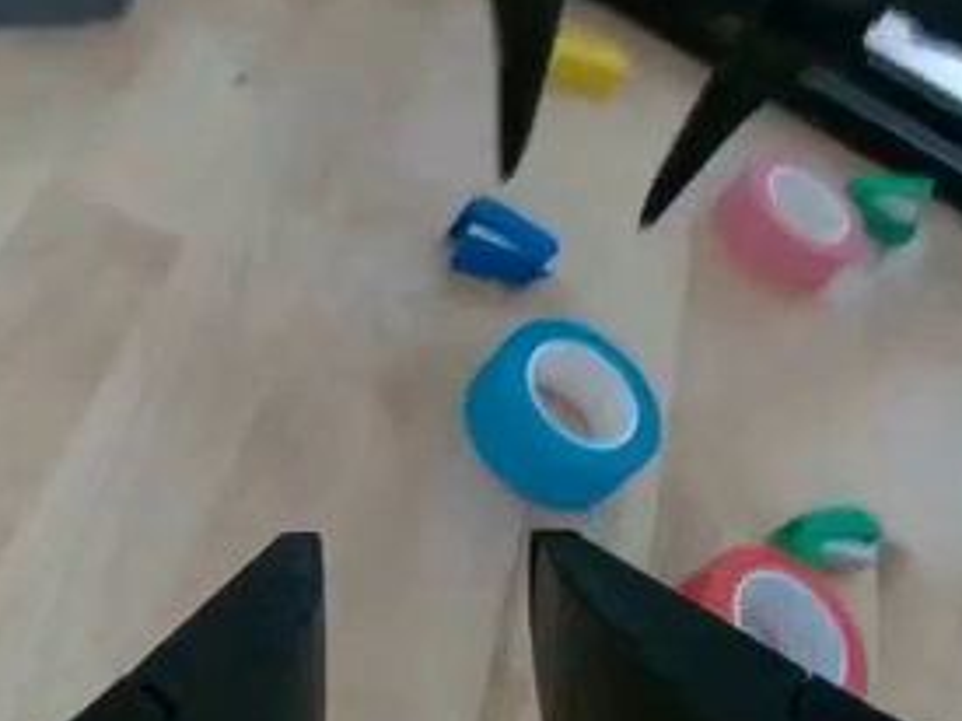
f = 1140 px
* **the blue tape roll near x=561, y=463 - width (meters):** 0.057
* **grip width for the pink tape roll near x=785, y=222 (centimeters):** 5.8
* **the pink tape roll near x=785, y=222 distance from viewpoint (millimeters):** 481
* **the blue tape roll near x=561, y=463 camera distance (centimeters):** 36.1
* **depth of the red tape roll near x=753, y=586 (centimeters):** 35.8
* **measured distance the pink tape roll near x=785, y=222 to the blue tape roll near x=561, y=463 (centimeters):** 19.4
